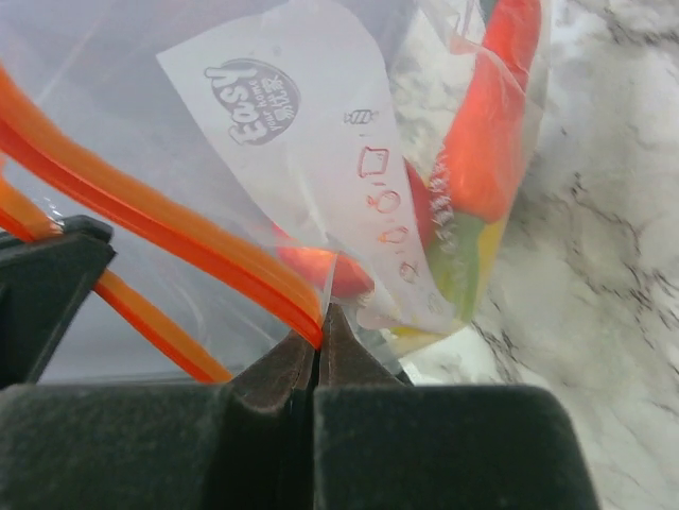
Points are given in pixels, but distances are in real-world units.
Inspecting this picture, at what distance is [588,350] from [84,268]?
272mm

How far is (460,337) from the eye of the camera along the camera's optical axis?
0.34 metres

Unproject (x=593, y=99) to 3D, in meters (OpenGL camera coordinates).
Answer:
(0.162, 0.101, -0.265)

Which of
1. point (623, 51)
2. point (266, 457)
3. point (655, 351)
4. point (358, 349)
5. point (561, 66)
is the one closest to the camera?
point (266, 457)

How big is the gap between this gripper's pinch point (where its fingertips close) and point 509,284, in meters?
0.20

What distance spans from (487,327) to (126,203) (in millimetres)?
287

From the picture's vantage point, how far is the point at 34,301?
0.480 feet

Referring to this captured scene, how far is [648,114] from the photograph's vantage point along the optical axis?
9.37 inches

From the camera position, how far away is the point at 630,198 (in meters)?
0.24

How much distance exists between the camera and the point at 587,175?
0.26m

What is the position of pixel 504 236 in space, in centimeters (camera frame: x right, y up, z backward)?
(12.1, 1.6, -31.1)

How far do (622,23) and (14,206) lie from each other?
0.33 meters

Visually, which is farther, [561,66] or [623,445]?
[561,66]

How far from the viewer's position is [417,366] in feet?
1.23

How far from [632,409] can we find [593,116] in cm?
17.9

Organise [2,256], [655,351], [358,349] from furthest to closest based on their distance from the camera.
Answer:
[655,351] → [2,256] → [358,349]

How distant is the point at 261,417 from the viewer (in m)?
0.04

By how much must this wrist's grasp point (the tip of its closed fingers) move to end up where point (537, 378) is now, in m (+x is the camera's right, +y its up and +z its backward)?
(0.138, -0.063, -0.131)

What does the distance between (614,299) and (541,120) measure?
13.3 centimetres

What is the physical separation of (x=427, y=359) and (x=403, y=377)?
0.04 m

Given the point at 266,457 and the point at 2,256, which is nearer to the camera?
the point at 266,457

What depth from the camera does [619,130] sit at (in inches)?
9.86

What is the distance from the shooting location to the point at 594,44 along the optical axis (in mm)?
267

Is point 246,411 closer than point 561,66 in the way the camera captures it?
Yes

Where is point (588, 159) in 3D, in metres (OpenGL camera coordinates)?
(0.158, 0.062, -0.265)

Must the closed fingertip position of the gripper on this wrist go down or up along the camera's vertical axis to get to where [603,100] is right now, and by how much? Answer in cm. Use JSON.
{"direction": "up", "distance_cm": 11.8}

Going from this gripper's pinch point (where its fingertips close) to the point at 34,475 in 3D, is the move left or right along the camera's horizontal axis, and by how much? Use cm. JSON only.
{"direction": "left", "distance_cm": 1.6}
